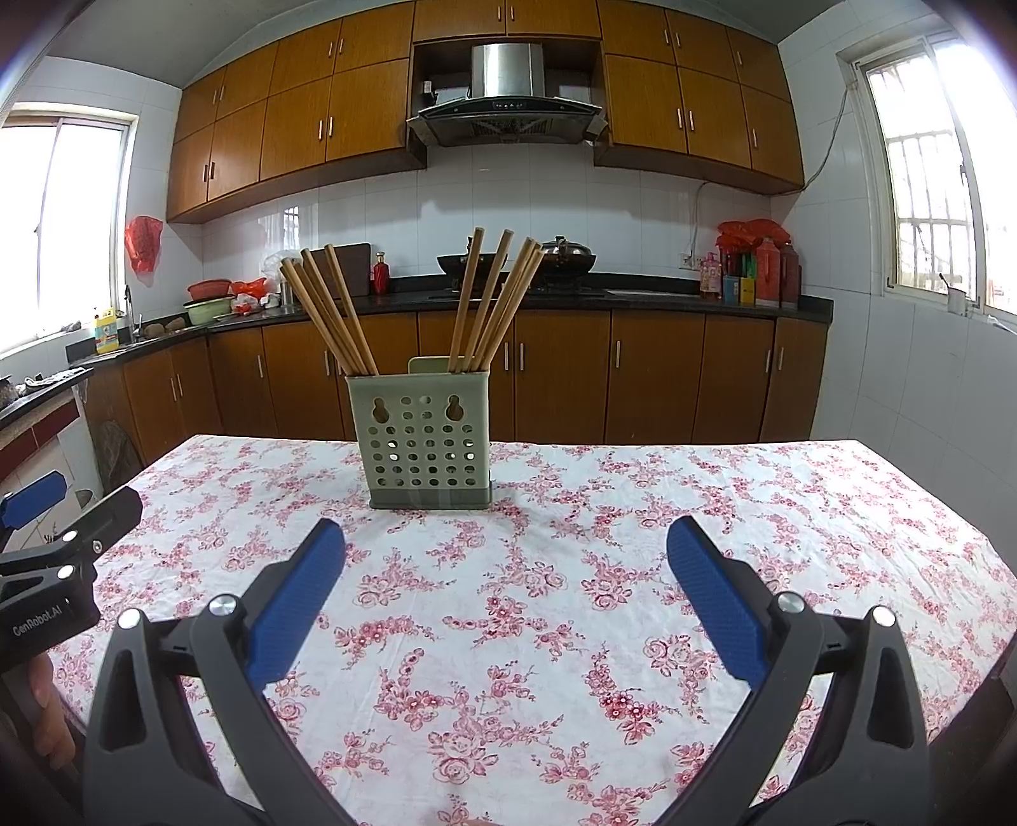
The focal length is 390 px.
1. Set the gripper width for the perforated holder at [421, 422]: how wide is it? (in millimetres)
about 127 mm
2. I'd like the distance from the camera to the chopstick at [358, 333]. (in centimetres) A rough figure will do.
about 31 cm
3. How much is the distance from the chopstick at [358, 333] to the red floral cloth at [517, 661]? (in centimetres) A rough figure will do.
about 28 cm
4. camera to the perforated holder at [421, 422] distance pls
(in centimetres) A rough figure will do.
about 35 cm
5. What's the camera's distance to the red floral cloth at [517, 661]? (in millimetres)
about 217 mm
